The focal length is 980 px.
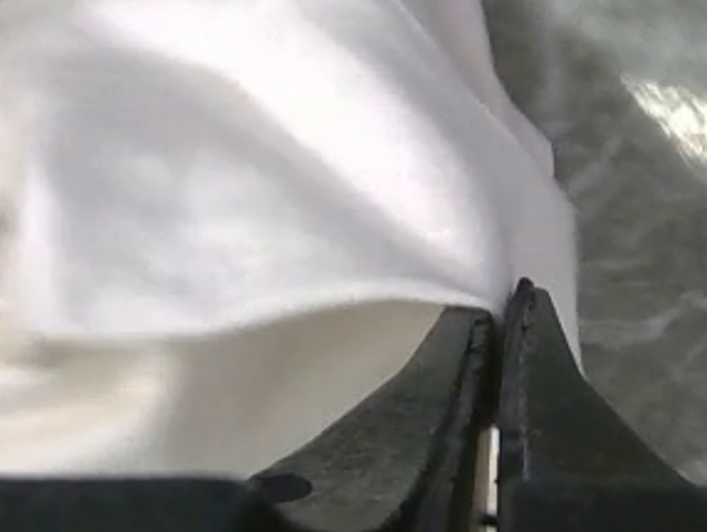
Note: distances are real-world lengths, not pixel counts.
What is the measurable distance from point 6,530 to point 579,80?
0.25 m

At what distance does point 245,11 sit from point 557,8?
97 millimetres

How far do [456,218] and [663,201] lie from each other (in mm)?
101

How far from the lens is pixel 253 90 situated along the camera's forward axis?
212 millimetres

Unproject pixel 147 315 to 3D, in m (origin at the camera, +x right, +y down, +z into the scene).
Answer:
(-0.035, 0.008, 0.182)

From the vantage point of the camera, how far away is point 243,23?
218mm

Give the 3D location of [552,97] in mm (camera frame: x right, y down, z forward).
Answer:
(56, -48, 271)

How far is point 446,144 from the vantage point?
0.19 meters

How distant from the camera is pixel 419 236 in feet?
0.58

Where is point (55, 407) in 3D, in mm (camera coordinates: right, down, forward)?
(-54, 26, 196)

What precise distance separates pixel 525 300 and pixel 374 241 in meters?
0.05

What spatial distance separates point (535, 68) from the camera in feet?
0.90

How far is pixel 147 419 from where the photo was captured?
18.6 centimetres

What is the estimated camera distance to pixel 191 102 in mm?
214

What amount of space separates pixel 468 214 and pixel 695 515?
0.470 feet

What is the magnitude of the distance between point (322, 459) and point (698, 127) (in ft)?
0.63

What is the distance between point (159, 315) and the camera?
182mm

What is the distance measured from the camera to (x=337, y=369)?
0.19 metres
